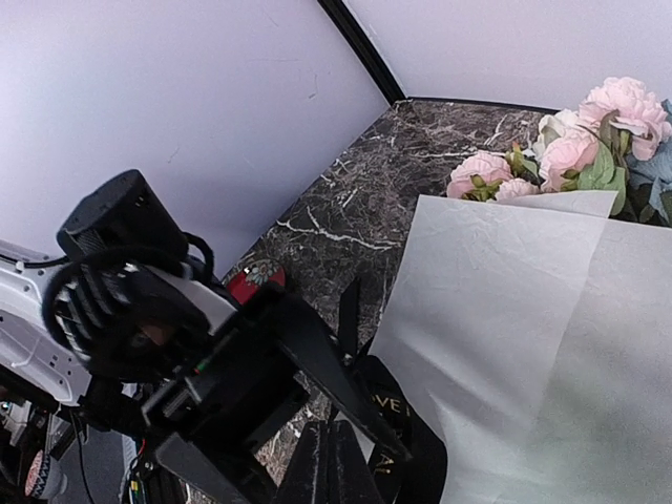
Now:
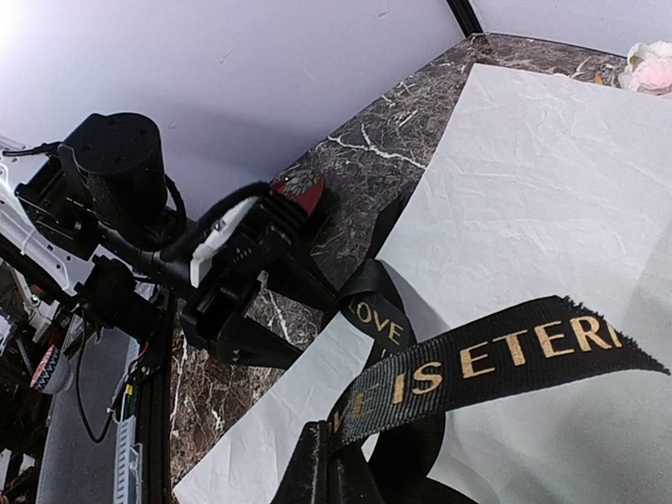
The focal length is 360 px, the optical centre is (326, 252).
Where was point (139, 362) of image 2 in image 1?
[139, 459]
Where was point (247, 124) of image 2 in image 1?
[200, 218]
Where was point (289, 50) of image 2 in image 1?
[230, 143]
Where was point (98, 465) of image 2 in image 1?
out of view
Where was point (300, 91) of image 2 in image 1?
[245, 181]
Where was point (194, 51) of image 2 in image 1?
[143, 154]
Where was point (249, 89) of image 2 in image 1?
[198, 185]
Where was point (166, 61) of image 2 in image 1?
[117, 165]
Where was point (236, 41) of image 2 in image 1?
[181, 140]
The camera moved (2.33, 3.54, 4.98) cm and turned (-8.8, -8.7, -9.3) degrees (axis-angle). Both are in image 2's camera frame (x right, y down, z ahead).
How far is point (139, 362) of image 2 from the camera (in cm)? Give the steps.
Match in image 1: (139, 459)
Lens distortion: too large to triangulate
Depth by eye ≈ 47.4 cm
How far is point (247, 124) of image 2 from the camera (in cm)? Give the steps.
Match in image 1: (200, 218)
Lens distortion: too large to triangulate
Depth by eye ≈ 59.4 cm
